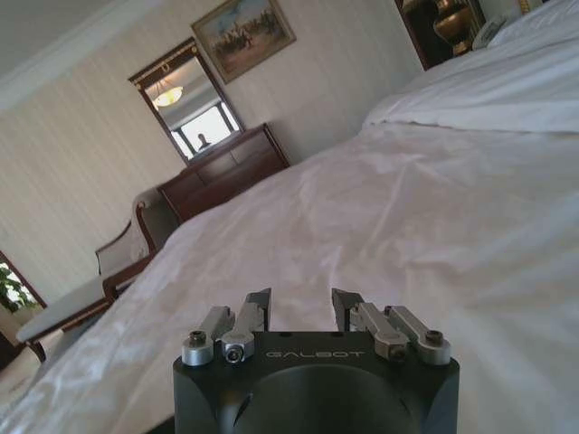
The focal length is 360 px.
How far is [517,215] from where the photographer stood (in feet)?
1.22

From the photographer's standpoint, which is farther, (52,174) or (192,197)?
(52,174)

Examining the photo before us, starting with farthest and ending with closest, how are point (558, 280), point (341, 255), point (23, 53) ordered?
point (23, 53)
point (341, 255)
point (558, 280)

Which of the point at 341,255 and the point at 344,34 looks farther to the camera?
the point at 344,34

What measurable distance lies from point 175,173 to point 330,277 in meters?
3.44

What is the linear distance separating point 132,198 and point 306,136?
1931mm

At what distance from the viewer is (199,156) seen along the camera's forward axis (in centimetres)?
357.5

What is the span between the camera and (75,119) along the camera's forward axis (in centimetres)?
352.4

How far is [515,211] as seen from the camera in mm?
378

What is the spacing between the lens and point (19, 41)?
2.96 meters

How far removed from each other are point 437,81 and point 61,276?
14.123 feet

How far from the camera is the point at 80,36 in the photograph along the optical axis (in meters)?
3.26

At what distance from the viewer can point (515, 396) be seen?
0.715 ft

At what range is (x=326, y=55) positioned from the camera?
3355 mm

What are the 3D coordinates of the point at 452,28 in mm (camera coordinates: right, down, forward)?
(999, -1147, 2100)

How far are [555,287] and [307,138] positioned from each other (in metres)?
3.42

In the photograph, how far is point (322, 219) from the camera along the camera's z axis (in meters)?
0.71

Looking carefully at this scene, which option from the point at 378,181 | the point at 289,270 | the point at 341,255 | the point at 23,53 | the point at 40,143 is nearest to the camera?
the point at 341,255

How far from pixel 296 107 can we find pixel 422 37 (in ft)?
4.26

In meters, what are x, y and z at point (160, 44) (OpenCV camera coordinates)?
(-1.183, -1.664, 3.335)

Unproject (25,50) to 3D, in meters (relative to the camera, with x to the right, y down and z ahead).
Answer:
(-2.302, -1.510, 3.120)

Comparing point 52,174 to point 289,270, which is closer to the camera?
point 289,270

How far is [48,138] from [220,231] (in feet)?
11.23
